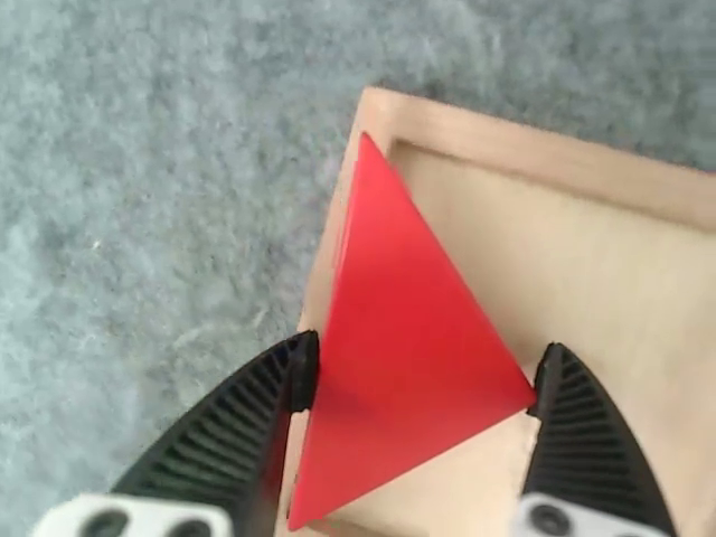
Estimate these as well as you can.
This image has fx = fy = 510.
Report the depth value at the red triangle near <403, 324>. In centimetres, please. Approximately 11.1 cm
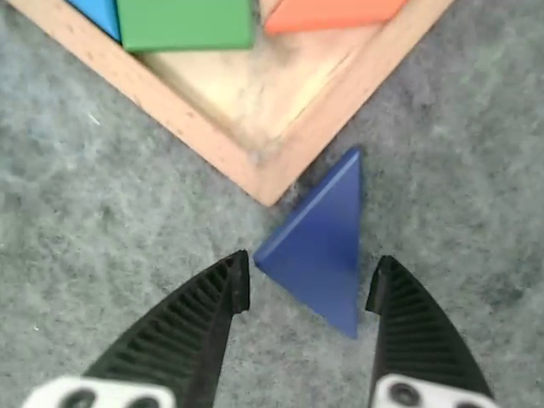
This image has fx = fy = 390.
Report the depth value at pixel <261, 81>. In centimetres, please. Approximately 11.8 cm
